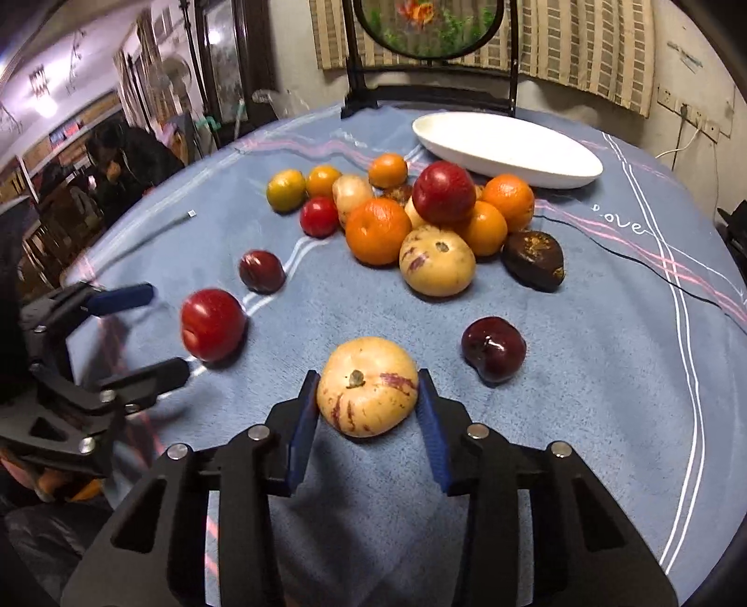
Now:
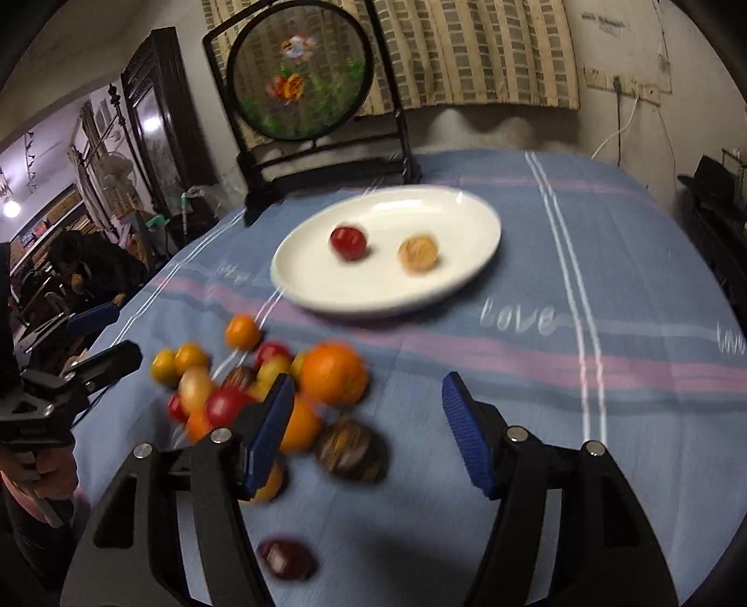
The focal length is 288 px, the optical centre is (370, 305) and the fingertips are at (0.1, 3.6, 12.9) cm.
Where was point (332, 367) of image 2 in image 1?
[518, 189]
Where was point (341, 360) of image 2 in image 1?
[524, 186]
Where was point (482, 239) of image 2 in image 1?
[587, 167]
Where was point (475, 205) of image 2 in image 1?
[578, 146]
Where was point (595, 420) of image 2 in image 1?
[677, 292]
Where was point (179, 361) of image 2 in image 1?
[314, 178]
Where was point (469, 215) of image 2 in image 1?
[573, 151]
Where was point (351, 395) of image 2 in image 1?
[529, 215]
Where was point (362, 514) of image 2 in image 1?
[553, 309]
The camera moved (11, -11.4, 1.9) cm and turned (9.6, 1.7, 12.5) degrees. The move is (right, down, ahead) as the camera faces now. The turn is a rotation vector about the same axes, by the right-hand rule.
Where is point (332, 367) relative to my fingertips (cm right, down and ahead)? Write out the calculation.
In image 1: (518, 189)
Lens distortion: too large to triangulate
Estimated depth ~ 17.4 cm
Right of the camera ~ -2.3 cm
Down from the camera ~ 3.9 cm
From the fingertips = (right, down, depth) - fingertips = (-2.3, 3.9, 17.4) - (0.1, 3.6, 12.9) = (-2.4, 0.3, 4.5) cm
Is that point where the fingertips would close? no
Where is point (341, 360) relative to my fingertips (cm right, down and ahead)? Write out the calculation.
In image 1: (524, 186)
Lens distortion: too large to triangulate
Estimated depth ~ 17.7 cm
Right of the camera = (x - centre x) * depth / focal length = (341 - 370) * 17.7 / 288 = -1.8 cm
Down from the camera = (y - centre y) * depth / focal length = (360 - 305) * 17.7 / 288 = 3.4 cm
From the fingertips = (right, down, depth) - fingertips = (-1.8, 3.4, 17.7) - (0.1, 3.6, 12.9) = (-1.9, -0.2, 4.8) cm
Is that point where the fingertips would close? no
